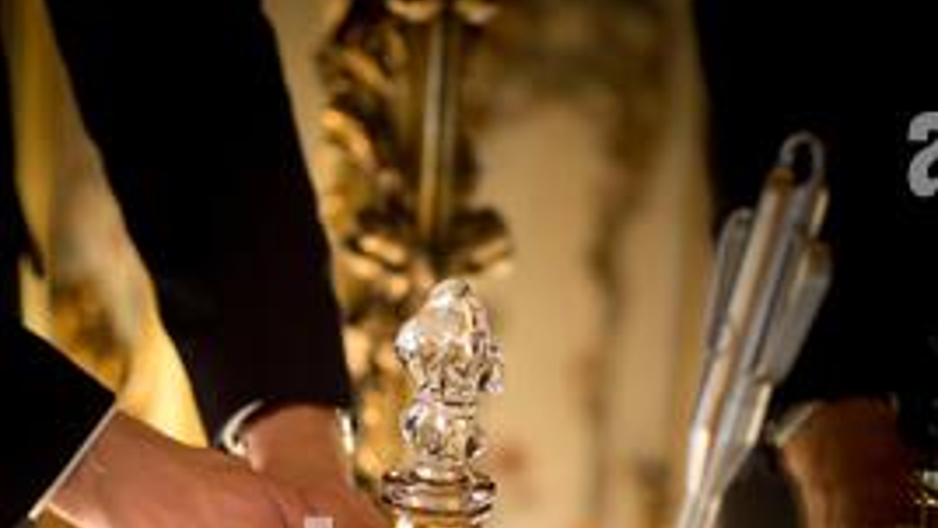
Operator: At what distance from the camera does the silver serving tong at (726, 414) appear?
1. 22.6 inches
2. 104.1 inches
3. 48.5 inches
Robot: 3.
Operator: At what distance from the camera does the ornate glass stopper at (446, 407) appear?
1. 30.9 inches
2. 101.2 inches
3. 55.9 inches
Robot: 3.
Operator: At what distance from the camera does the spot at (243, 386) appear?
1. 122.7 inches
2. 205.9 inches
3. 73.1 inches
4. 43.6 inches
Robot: 3.
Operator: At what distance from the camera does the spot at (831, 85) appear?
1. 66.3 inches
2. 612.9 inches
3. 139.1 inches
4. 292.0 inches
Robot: 1.
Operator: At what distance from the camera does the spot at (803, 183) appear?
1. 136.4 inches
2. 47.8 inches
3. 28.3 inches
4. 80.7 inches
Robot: 2.
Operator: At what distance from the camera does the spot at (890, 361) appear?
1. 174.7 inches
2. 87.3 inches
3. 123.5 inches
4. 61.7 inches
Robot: 4.
